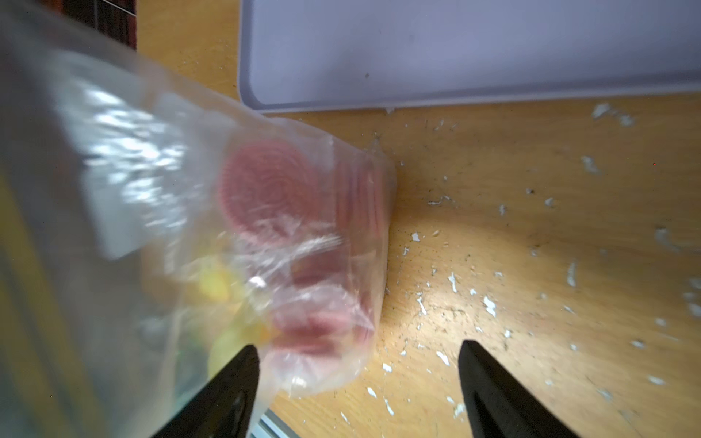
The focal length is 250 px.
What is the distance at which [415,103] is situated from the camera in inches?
6.70

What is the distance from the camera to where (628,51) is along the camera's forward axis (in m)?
0.114

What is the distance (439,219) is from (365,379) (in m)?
0.142

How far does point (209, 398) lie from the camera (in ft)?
0.222

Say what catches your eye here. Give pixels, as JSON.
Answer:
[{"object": "pink cookies", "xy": [265, 193]}]

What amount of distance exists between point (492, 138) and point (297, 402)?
294 mm

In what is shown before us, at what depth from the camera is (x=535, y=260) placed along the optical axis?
14.0 centimetres

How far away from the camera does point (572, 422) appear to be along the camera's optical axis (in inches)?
5.27

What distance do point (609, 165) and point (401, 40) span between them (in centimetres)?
14.2

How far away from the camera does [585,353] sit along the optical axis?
5.10 inches

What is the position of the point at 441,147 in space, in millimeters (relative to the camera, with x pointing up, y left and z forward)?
(44, -59, 165)

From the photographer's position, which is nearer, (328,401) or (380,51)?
(380,51)

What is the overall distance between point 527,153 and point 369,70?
0.404 feet

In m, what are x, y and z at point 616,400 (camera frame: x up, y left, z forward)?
(-0.087, -0.133, 0.124)

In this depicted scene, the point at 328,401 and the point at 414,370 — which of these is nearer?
the point at 414,370

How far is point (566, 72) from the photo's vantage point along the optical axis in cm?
12.7

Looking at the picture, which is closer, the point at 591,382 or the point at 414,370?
the point at 591,382

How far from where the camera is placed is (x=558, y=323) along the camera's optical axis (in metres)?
0.135
